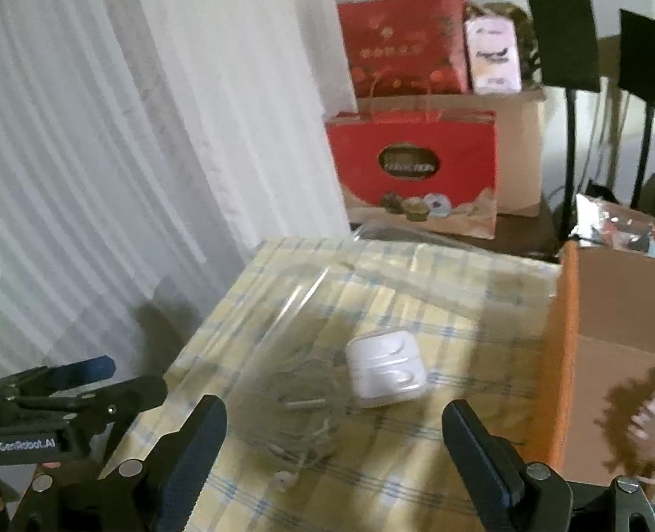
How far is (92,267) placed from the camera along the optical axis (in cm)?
40.3

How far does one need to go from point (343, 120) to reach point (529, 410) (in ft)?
1.900

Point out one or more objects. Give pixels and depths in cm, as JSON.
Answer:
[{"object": "white earphone case", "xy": [386, 368], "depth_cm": 24.9}, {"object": "orange cardboard box", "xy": [561, 351], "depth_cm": 14.6}]

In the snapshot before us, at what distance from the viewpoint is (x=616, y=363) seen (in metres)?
0.195

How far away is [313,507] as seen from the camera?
0.187m

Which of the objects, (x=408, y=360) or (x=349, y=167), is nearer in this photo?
(x=408, y=360)

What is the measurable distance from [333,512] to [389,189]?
57.2 centimetres

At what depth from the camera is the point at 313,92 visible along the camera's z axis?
1.576ft

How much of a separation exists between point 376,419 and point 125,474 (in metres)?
0.199

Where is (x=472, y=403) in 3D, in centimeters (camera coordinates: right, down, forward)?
(10.7, 9.8, 21.8)

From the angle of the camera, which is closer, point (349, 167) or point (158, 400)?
point (158, 400)

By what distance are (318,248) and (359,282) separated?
0.281 feet

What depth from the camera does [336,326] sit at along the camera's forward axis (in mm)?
310

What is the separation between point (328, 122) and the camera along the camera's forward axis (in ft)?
2.061

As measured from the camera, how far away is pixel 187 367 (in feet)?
1.050

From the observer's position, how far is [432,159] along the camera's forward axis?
0.564 meters

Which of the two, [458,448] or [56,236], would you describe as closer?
[458,448]

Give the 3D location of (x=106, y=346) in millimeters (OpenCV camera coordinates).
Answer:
(-358, 118, 456)
